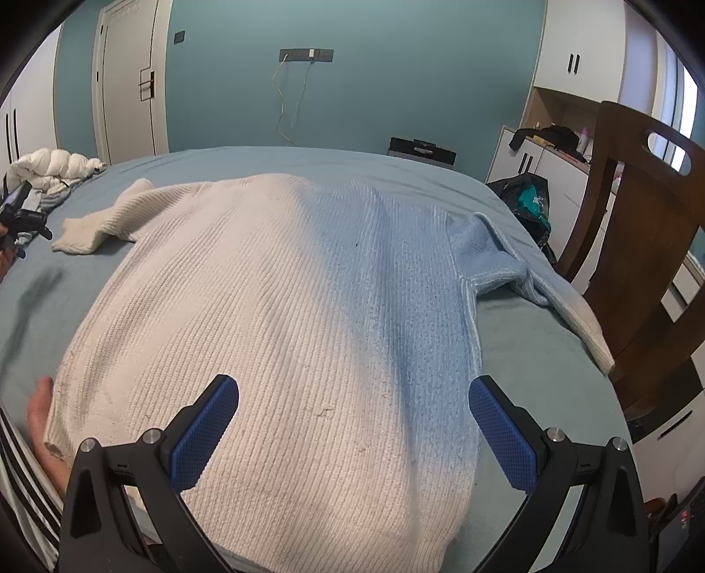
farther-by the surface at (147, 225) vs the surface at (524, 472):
30.8cm.
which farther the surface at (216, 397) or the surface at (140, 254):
The surface at (140, 254).
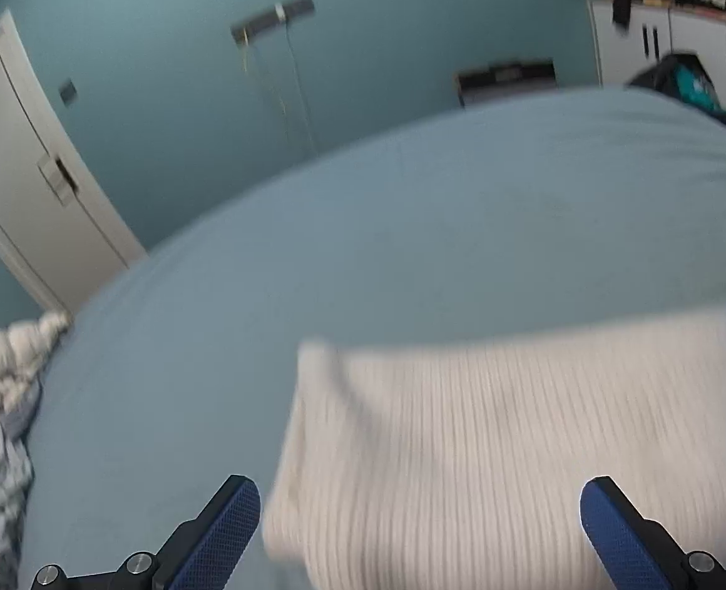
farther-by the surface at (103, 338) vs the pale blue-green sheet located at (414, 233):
16.8cm.
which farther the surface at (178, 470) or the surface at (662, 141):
The surface at (662, 141).
